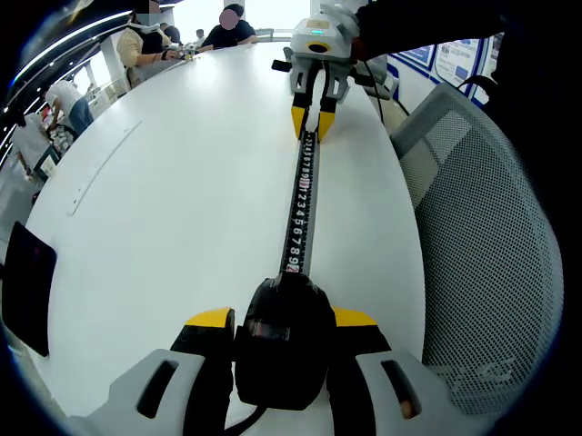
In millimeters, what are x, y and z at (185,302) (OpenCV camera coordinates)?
(-97, 77, 153)

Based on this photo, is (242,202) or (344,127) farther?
(344,127)

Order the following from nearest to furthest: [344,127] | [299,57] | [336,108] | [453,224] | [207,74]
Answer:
[453,224] → [299,57] → [344,127] → [336,108] → [207,74]

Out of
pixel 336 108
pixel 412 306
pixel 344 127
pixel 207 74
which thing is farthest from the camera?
pixel 207 74

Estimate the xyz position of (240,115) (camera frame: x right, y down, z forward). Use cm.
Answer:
(-9.0, -20.0, 31.9)

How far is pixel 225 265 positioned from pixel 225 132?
22.9 centimetres

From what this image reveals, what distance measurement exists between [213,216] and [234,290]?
3.37 inches

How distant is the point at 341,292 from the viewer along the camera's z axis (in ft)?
0.541

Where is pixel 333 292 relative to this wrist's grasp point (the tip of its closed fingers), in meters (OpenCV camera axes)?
(0.038, 0.007, 0.049)

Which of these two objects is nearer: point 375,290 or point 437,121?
point 375,290

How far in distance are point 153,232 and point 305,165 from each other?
0.679 ft

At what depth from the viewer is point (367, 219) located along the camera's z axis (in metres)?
0.206

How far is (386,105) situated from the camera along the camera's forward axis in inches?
69.78

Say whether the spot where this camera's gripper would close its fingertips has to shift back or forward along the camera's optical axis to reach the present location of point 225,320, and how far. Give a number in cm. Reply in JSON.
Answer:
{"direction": "back", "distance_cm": 2.6}

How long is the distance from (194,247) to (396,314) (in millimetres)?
216

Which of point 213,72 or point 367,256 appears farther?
point 213,72

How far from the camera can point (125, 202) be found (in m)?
0.213

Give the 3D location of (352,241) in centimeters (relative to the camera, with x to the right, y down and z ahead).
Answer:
(6.7, 2.1, 19.2)

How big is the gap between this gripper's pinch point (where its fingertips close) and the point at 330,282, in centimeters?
6.5

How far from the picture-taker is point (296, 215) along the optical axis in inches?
7.98

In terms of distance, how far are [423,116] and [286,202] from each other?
0.902 ft

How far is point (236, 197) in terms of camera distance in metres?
0.216

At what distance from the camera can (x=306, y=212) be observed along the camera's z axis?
20.5 centimetres

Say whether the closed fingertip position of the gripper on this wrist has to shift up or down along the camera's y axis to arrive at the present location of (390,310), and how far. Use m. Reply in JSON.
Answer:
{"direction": "down", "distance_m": 0.028}

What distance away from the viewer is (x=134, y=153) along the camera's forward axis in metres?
0.274

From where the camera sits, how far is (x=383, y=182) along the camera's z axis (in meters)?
0.237

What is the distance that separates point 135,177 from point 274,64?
302mm
